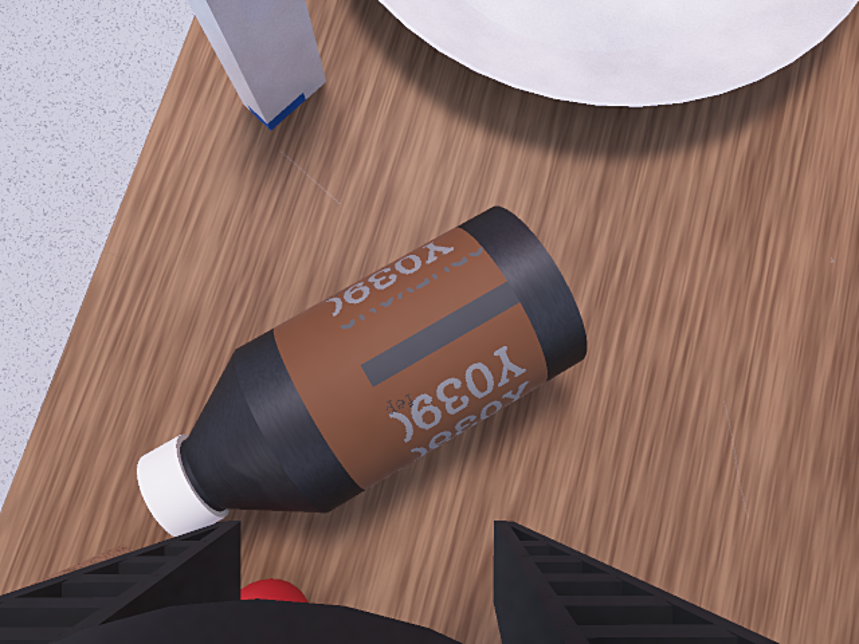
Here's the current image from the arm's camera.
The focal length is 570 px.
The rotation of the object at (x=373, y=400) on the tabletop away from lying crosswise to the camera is 30°.
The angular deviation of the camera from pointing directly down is 10°.
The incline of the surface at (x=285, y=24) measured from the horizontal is 90°.
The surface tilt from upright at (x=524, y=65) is 59°.
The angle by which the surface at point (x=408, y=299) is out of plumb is 66°.
